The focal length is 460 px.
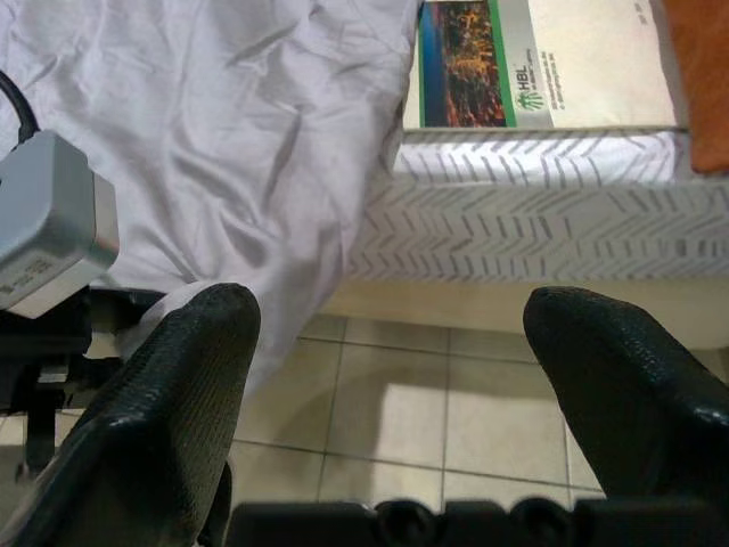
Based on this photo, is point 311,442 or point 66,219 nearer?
point 66,219

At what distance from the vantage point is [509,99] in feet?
1.465

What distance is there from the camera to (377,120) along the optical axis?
405 mm

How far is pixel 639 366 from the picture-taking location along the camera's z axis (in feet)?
0.217

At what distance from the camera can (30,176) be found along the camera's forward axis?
13.4cm

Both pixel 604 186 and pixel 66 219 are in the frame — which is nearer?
pixel 66 219

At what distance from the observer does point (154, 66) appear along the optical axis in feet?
1.563

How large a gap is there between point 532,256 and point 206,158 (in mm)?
355

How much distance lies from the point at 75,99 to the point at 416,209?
358 millimetres

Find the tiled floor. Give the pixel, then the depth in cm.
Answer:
(456, 398), 77.0 cm

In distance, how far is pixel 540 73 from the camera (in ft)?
1.510

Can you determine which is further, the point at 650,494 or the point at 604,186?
the point at 604,186

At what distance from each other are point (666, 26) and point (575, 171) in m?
0.207

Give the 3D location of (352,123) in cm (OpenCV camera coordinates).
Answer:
(-0.8, -12.9, 41.0)

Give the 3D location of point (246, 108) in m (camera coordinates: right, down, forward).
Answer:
(-0.108, -0.151, 0.434)

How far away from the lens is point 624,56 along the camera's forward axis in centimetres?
46.1

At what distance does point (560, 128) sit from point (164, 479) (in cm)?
45.0

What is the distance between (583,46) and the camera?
1.552 ft
